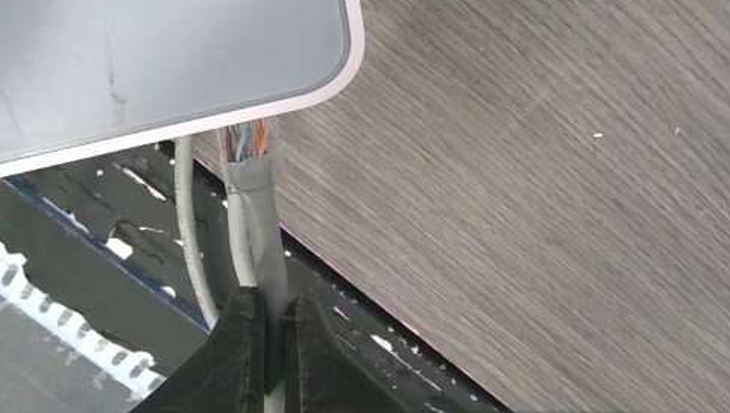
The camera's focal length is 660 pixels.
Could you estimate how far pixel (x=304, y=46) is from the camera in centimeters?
10.6cm
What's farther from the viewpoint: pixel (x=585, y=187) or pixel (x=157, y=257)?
pixel (x=157, y=257)
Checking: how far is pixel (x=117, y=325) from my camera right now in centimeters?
29.7cm
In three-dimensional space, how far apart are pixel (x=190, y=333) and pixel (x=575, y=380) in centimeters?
16.7cm
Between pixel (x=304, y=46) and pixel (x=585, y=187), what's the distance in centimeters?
15.7cm
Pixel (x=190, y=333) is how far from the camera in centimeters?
29.1cm
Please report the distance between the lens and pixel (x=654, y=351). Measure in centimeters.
26.5cm
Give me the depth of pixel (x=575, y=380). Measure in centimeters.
27.7cm
